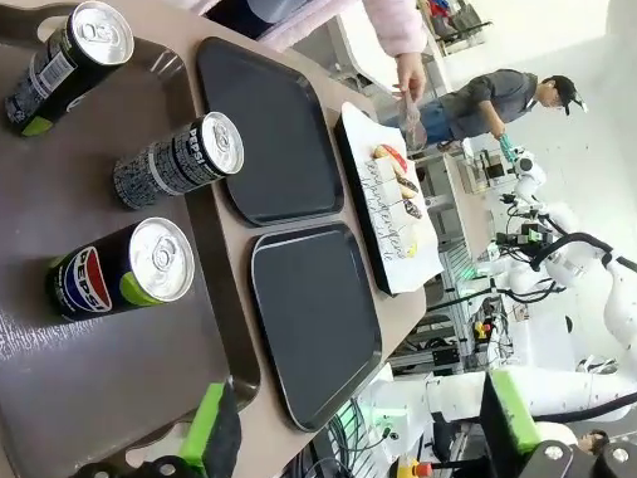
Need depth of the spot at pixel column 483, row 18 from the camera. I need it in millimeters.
It's 3905 millimeters away.

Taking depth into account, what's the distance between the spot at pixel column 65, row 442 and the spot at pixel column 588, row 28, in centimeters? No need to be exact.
My estimate is 482 centimeters.

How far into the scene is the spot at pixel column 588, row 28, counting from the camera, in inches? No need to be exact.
Roughly 139 inches from the viewpoint.

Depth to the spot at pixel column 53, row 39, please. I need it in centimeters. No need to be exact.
Approximately 24 centimeters.

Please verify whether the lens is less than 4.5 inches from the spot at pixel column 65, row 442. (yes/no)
No.

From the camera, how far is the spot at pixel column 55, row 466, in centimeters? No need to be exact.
It's about 26 centimeters away.

